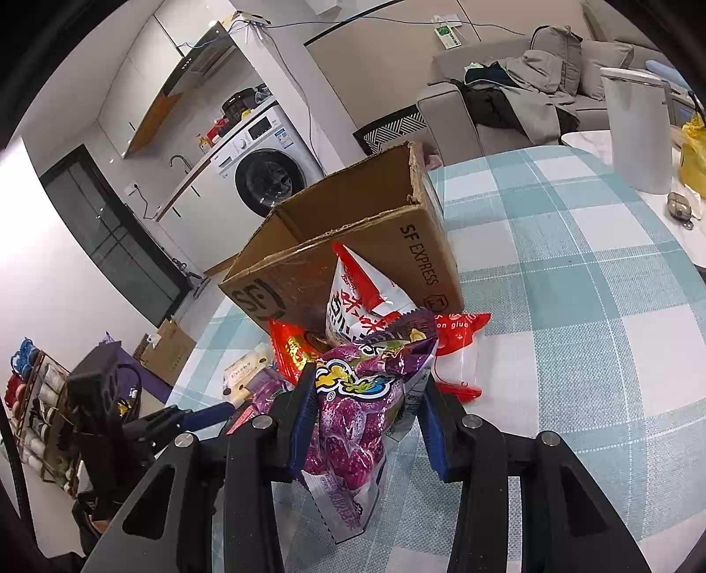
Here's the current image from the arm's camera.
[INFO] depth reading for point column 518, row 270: 23 cm
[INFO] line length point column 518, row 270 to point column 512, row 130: 109 cm
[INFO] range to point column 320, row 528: 15 cm
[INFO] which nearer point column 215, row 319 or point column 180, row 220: Point column 215, row 319
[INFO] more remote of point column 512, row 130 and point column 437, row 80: Point column 437, row 80
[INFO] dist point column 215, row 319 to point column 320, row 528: 47 cm
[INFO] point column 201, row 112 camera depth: 170 cm
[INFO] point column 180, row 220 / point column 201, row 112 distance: 110 cm
